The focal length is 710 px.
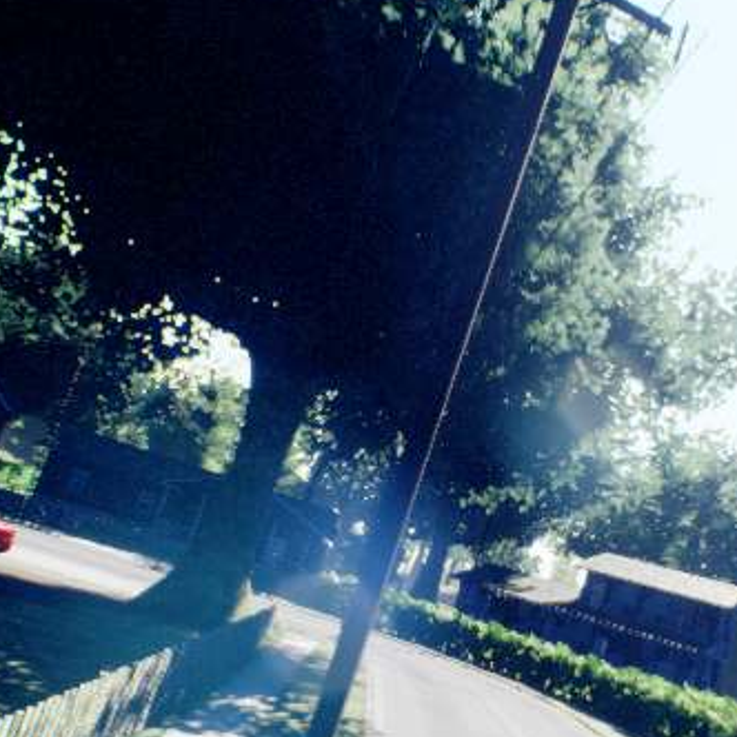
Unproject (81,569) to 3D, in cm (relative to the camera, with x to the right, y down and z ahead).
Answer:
(-1029, 753, 2708)

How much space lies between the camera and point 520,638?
35382mm

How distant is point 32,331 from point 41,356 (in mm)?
3450

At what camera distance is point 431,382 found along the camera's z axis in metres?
5.71

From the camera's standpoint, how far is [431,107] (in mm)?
18993

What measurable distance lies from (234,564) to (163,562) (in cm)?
2057

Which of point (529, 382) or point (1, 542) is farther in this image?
point (1, 542)

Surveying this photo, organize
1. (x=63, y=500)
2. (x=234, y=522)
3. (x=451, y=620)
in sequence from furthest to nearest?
(x=63, y=500) > (x=451, y=620) > (x=234, y=522)

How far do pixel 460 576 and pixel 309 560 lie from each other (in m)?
12.0

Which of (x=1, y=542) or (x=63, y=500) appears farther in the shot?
(x=63, y=500)

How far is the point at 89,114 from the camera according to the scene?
1592 centimetres

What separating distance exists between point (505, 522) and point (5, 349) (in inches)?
1814

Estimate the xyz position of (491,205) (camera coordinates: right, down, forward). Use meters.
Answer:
(1.06, -1.30, 6.12)

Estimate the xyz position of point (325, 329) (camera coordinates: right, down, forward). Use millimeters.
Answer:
(-1035, -900, 20468)

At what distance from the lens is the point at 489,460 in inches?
931

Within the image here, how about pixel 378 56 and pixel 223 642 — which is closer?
pixel 223 642

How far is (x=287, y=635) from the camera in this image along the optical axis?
82.2 ft

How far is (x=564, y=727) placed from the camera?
75.2 feet

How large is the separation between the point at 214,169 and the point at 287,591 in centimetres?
3404

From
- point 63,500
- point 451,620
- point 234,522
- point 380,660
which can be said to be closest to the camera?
point 234,522

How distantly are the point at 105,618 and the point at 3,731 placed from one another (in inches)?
554

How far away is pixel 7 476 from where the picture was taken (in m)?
69.0

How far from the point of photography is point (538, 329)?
2006 cm
